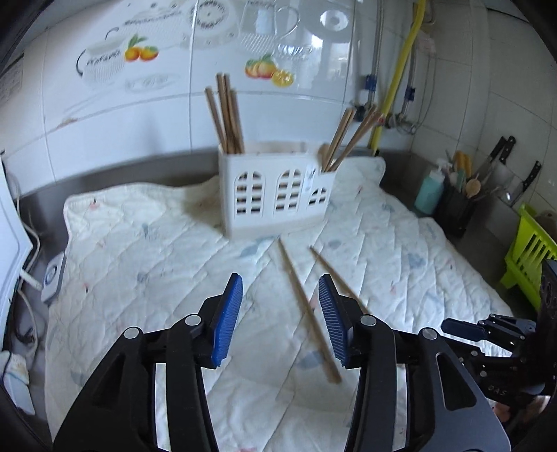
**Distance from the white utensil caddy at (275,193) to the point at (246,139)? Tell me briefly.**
~0.161m

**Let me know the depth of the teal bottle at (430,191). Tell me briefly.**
0.477m.

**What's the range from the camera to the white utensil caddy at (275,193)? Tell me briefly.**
The camera is 0.320m from the white utensil caddy at (275,193).

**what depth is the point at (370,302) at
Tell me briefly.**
It's 0.264m away.

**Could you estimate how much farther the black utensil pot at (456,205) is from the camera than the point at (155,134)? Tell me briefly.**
About 0.096m.

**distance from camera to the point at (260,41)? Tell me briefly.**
About 0.287m.

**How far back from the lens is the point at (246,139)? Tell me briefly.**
Close to 0.404m.

